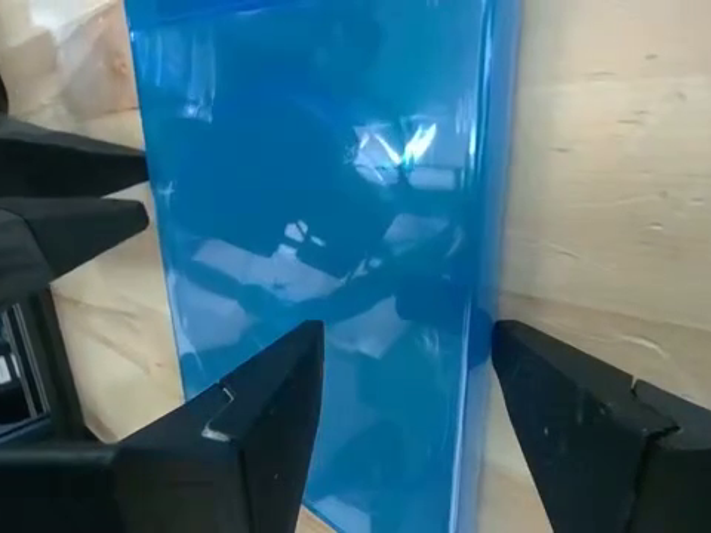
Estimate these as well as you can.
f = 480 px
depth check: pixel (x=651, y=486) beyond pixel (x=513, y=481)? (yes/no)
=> No.
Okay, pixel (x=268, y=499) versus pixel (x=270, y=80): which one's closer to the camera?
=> Pixel (x=268, y=499).
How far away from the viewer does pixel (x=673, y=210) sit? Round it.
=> 7 cm.
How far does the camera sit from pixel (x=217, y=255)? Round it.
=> 18 cm.
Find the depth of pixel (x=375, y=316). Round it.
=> 14 cm.
